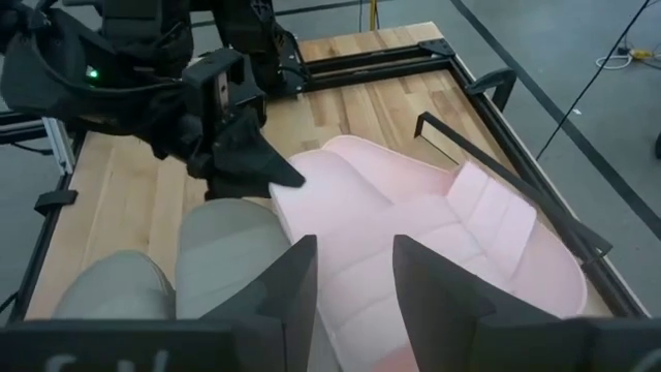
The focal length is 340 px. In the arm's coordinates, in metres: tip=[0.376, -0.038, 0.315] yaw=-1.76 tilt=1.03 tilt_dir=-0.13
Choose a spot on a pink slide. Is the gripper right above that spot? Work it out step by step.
Pink slide: pixel (375, 195)
Spot straight below the gripper: below the picture
Error right in the picture ≈ 0.016 m
Error up in the picture ≈ 0.113 m
Picture right, in the arm's axes = (cos(yaw), sin(yaw)) = (cos(-1.76), sin(-1.76)) = (-0.188, -0.982)
Picture up, in the arm's axes = (-sin(yaw), cos(yaw)) = (0.982, -0.188)
Move = error right * picture right + error up * picture up = 0.016 * (-0.188, -0.982) + 0.113 * (0.982, -0.188) = (0.108, -0.037) m
Target = tip + move = (0.376, -0.038) + (0.108, -0.037) = (0.484, -0.075) m
Distance to move = sqrt(0.108^2 + (-0.037)^2) = 0.114 m
Lined up (within 0.02 m)? 0.114 >= 0.02, so no
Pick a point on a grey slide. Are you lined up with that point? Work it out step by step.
Grey slide: pixel (232, 239)
Spot straight below the gripper: below the picture
Error right in the picture ≈ -0.105 m
Error up in the picture ≈ 0.087 m
Picture right, in the arm's axes = (cos(yaw), sin(yaw)) = (cos(-1.76), sin(-1.76)) = (-0.188, -0.982)
Picture up, in the arm's axes = (-sin(yaw), cos(yaw)) = (0.982, -0.188)
Move = error right * picture right + error up * picture up = -0.105 * (-0.188, -0.982) + 0.087 * (0.982, -0.188) = (0.105, 0.087) m
Target = tip + move = (0.376, -0.038) + (0.105, 0.087) = (0.481, 0.049) m
Distance to move = sqrt(0.105^2 + 0.087^2) = 0.136 m
Lined up (within 0.02 m)? 0.136 >= 0.02, so no
